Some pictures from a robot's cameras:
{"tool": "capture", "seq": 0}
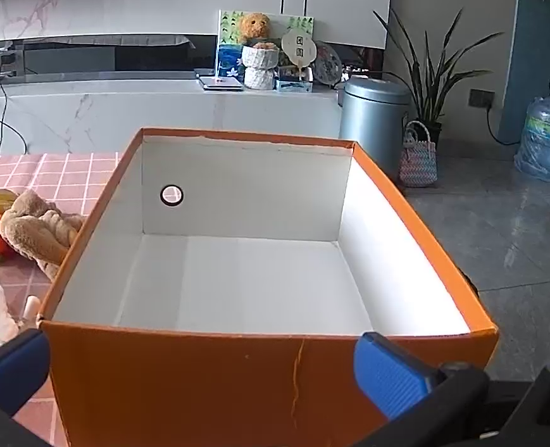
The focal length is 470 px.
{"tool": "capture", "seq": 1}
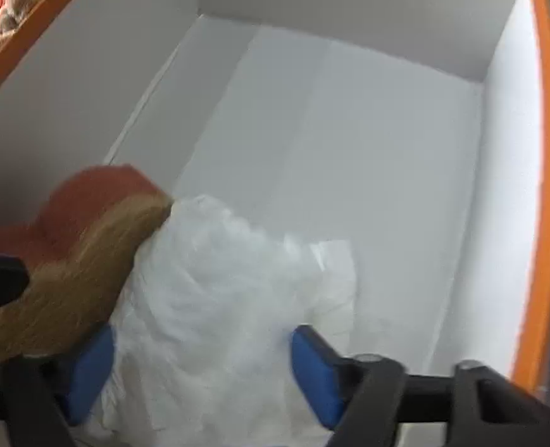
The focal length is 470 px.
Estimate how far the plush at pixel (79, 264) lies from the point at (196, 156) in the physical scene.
Somewhere around 0.12 m.
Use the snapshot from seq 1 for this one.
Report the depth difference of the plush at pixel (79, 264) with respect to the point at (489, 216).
My estimate is -0.04 m.
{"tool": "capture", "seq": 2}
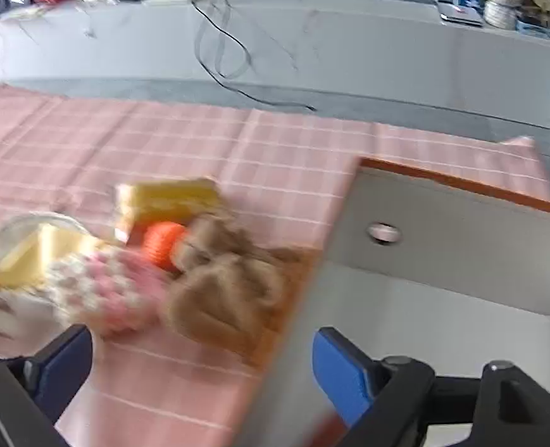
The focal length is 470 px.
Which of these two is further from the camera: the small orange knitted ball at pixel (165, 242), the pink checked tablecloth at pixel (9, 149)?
It's the pink checked tablecloth.
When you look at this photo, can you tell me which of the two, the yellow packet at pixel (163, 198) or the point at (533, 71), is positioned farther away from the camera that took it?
That's the point at (533, 71).
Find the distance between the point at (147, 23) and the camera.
I'd say 1.60 m.
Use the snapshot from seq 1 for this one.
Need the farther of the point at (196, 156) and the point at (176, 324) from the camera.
The point at (196, 156) is more distant.
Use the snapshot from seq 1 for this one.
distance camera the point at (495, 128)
About 0.24 m from the camera.
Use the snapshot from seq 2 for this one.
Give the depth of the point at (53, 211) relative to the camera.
About 0.50 m.
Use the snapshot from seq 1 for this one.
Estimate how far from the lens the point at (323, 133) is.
About 0.28 m.
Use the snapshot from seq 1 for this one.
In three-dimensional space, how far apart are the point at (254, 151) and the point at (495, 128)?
It's about 0.14 m.
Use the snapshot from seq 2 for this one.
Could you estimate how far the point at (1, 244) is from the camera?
It's about 0.43 m away.
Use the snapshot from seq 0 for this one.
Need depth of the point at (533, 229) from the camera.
Somewhere near 1.66 m.
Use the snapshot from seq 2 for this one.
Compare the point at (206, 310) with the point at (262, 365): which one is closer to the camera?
The point at (262, 365), by the look of it.
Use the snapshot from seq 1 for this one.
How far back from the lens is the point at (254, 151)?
0.28 m from the camera.
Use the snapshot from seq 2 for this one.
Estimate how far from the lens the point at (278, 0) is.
Roughly 1.54 m from the viewpoint.
